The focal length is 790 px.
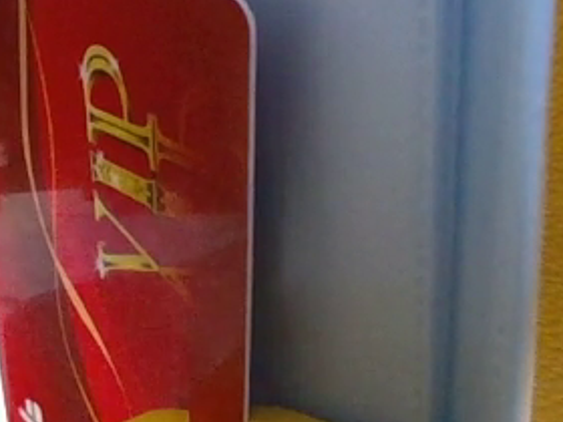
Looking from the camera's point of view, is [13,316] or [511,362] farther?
[13,316]

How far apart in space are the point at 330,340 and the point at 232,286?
11mm

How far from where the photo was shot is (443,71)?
0.212ft

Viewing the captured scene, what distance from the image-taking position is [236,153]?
72mm

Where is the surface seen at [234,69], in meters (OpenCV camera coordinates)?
(-0.004, -0.012, 0.068)

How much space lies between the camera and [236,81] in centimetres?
6.8

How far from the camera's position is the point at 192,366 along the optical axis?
0.286ft

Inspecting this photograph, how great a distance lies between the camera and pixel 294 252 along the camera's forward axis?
78 millimetres

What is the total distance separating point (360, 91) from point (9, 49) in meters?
0.04

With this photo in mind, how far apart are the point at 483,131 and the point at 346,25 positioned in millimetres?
14

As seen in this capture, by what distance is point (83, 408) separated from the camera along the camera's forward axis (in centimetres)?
10.8

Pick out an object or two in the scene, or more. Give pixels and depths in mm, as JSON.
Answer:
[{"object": "red card", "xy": [115, 214], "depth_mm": 87}]

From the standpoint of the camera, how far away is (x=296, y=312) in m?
0.08

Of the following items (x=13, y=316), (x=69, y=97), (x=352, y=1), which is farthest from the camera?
(x=13, y=316)

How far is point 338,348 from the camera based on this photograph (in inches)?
3.14

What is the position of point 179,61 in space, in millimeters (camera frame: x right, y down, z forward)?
(-9, -14, 71)
